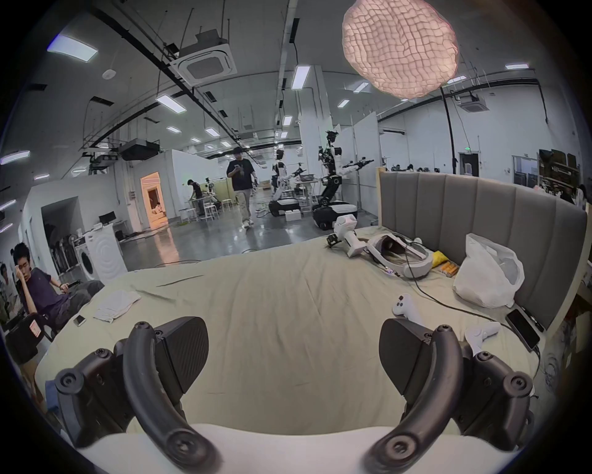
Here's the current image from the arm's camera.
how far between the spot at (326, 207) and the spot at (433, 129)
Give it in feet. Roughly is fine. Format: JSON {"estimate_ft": 21}
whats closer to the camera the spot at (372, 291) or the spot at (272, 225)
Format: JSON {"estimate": "spot at (372, 291)"}
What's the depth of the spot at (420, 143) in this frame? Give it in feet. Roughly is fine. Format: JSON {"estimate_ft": 18}
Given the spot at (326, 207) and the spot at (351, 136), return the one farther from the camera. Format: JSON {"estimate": "spot at (351, 136)"}
